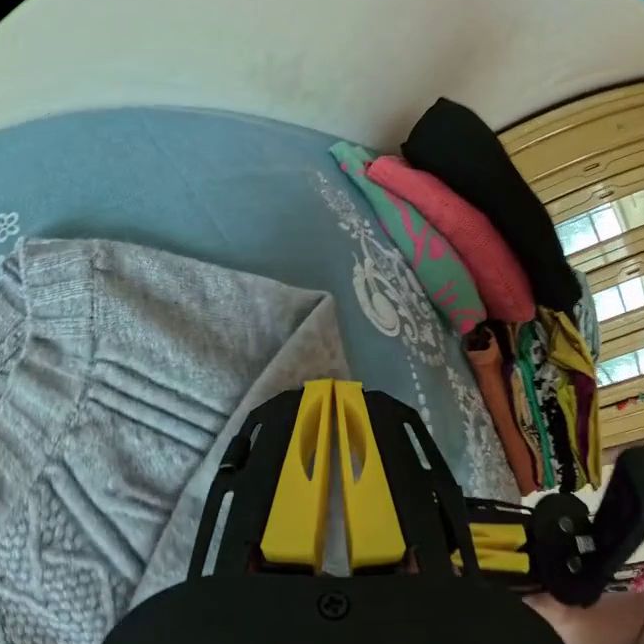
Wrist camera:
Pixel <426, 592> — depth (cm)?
About 3.5 cm.
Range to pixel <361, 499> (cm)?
About 6.5 cm.
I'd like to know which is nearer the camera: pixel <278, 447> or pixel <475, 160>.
Pixel <278, 447>.
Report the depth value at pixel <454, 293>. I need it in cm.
About 39.8 cm.
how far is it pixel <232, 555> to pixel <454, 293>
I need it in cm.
About 42.4 cm.
